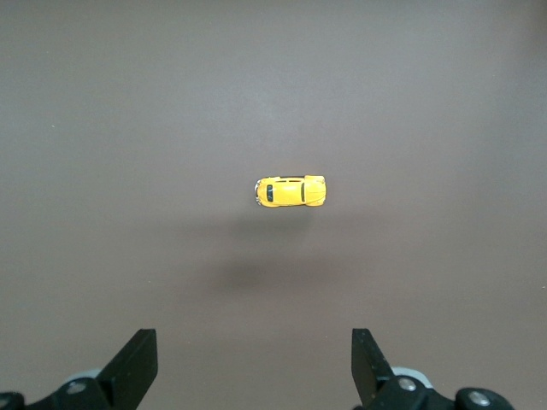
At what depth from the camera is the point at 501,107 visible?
515mm

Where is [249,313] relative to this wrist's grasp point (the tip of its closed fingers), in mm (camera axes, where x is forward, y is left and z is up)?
(394, 35, -114)

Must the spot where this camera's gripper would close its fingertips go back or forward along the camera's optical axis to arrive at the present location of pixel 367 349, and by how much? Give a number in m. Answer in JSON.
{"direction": "back", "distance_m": 0.038}

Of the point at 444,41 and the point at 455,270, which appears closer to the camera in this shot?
the point at 444,41

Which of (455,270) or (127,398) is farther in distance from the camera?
(455,270)

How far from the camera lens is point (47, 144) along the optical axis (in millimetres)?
505

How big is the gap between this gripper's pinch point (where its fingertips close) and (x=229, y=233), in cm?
37.8

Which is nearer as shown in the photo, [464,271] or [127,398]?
[127,398]

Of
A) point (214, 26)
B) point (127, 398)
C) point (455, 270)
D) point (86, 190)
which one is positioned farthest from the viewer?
point (455, 270)

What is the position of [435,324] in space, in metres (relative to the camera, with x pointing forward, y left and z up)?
(0.571, -0.277, -0.201)

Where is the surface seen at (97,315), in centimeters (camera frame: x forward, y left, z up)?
(55.2, 30.1, -18.0)

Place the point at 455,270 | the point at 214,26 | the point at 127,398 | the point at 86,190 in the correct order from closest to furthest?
1. the point at 127,398
2. the point at 214,26
3. the point at 86,190
4. the point at 455,270

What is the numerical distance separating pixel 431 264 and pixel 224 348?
0.379 metres

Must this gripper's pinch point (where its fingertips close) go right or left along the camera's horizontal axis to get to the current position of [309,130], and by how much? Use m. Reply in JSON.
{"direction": "right", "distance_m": 0.062}

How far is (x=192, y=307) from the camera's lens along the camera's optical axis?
0.554 m

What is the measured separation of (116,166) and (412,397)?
0.521 m

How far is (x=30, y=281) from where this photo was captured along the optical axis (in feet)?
1.768

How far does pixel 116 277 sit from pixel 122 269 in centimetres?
1.7

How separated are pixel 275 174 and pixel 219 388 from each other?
387mm

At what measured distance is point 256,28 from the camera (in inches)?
19.15

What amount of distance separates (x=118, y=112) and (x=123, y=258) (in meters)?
0.231

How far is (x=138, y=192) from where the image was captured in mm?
521

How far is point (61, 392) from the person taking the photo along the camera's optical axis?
102 millimetres

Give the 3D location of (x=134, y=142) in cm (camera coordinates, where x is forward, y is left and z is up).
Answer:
(50.8, 21.8, 10.3)

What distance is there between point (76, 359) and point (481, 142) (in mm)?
764

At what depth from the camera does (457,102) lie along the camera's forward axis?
51.2cm

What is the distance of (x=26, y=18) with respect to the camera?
1.562ft
